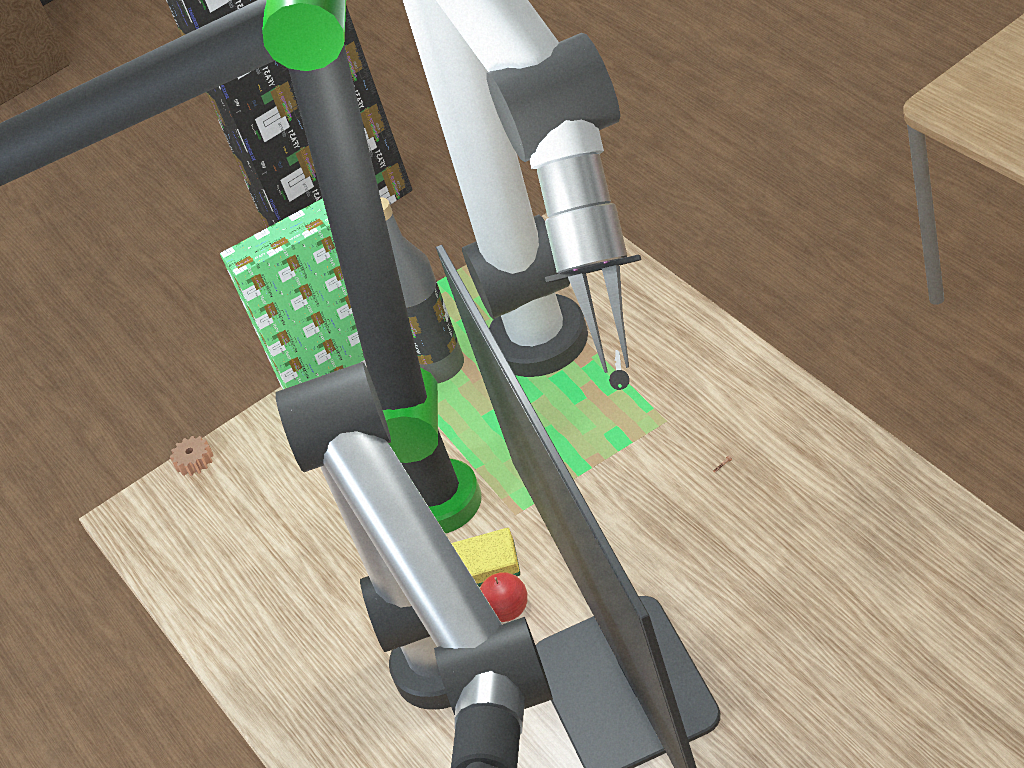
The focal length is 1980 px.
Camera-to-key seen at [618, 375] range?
Looks like 7.1ft.
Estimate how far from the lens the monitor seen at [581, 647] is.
Looks like 7.8ft.
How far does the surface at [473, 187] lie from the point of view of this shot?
8.2ft or so.
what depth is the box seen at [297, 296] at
Close to 8.8ft.
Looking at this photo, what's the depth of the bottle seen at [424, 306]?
8.8ft.
